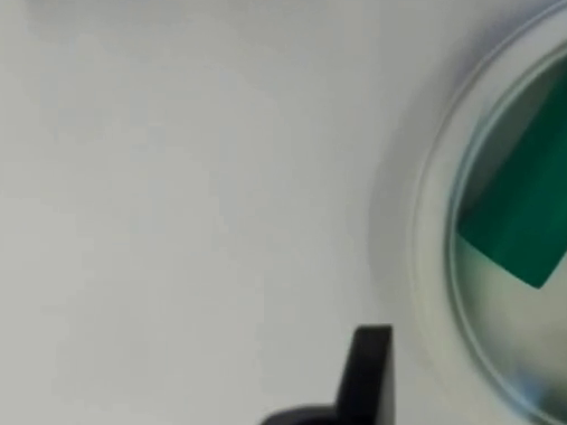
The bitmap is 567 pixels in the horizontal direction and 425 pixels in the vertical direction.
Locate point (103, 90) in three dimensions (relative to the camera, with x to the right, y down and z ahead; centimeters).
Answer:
(-4.6, -3.2, 23.5)

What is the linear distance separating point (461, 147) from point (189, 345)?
9.6cm

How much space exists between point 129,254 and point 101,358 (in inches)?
1.24

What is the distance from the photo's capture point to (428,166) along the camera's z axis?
0.222m

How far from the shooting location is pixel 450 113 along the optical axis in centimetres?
22.1

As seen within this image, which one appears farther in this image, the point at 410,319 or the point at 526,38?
the point at 410,319

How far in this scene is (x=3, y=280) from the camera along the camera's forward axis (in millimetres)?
246

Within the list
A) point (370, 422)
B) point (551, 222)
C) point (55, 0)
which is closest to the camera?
point (370, 422)

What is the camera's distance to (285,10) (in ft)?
0.748

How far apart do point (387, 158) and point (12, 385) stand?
0.406ft

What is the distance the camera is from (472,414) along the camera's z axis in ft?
0.765

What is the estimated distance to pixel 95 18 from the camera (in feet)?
0.763

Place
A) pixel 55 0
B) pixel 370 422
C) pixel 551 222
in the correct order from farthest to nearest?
pixel 55 0 → pixel 551 222 → pixel 370 422

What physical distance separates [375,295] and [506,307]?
3.9cm

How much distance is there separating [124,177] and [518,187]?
0.351ft

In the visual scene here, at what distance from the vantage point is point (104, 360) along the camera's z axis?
0.811ft

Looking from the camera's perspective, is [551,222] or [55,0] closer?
[551,222]

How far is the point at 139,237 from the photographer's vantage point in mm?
241

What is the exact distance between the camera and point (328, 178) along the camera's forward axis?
234 millimetres

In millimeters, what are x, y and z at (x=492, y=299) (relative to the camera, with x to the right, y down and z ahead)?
(61, 25, 233)

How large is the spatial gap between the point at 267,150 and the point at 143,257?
0.151 feet

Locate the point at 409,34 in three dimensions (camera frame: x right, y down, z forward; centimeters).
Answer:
(3.5, -4.9, 22.6)
